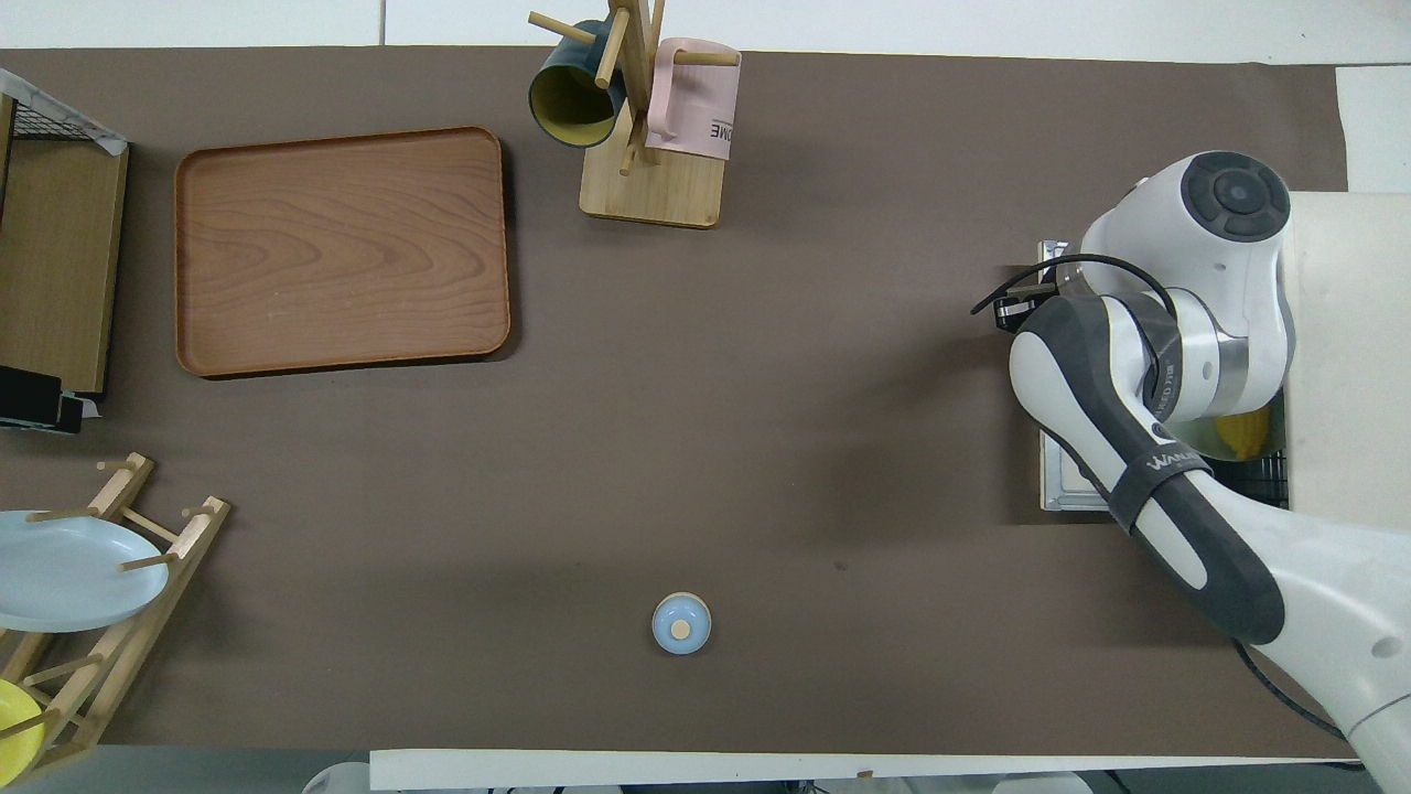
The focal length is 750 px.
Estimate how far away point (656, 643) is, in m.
0.82
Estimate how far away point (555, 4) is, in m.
0.89
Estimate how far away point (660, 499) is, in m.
0.84
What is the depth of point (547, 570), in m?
0.84
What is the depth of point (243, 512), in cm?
83.9
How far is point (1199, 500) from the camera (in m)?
0.42
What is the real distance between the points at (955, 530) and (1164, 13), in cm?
66.0
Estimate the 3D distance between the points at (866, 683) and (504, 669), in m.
0.39
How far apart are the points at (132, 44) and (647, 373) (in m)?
0.72
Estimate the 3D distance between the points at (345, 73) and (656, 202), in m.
0.40
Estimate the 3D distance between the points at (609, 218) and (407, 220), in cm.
22.9
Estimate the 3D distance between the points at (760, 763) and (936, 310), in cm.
53.7
